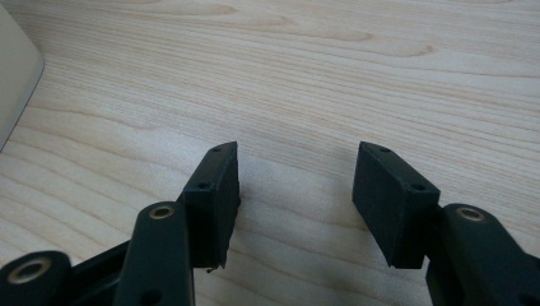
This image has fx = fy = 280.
Tell me the distance from the camera to the surface at (468, 185). I need it in mm. A rough figure will do.
111

Tell me the distance from the camera to the wooden table located at (355, 63). I need it in mm. A rough figure will do.
147

Tell me the distance from the camera to the surface at (380, 203). I need it in mm. A rough figure will do.
77

Tell me the distance from the camera to the surface at (424, 144). I need it in mm. A rough figure will do.
121

Tell me the distance from the camera to the surface at (459, 186). I need it in mm. A rough figure will do.
111

Tell me the distance from the camera to the surface at (135, 69). I need it in mm. A rough figure will do.
147

Estimate the camera's range to the surface at (349, 147). I need it in mm. A rough figure will do.
121

